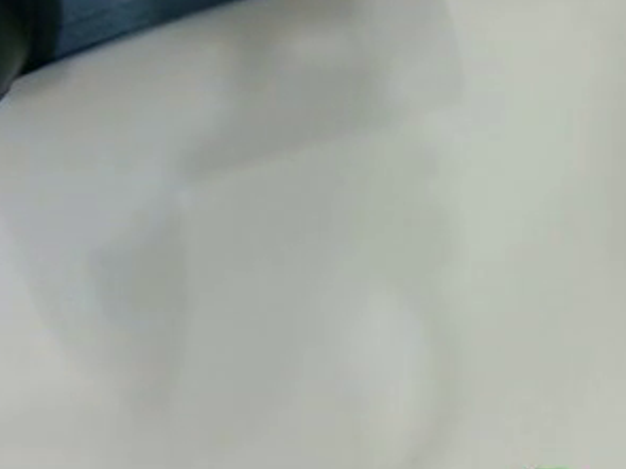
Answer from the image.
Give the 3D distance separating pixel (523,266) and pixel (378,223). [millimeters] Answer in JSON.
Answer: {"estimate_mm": 74}
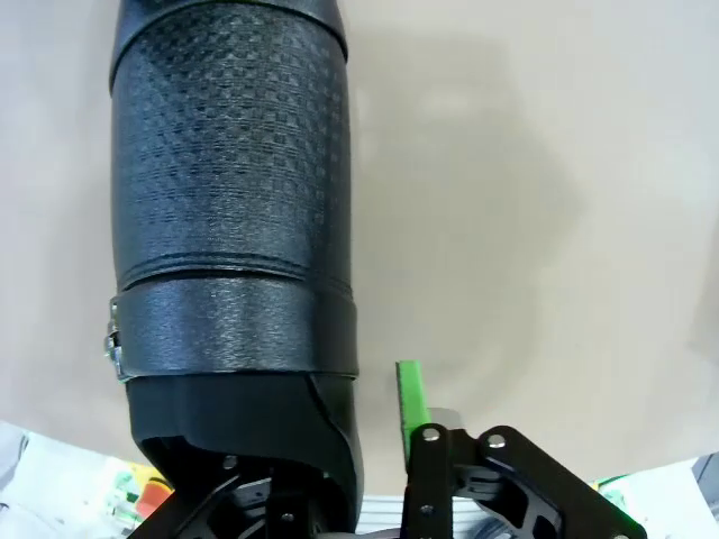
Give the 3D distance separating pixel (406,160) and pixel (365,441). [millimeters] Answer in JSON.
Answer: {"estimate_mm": 157}
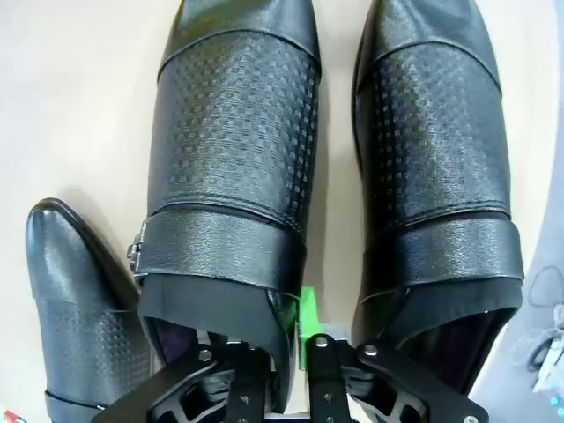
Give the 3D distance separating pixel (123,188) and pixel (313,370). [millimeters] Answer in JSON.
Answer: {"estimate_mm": 164}
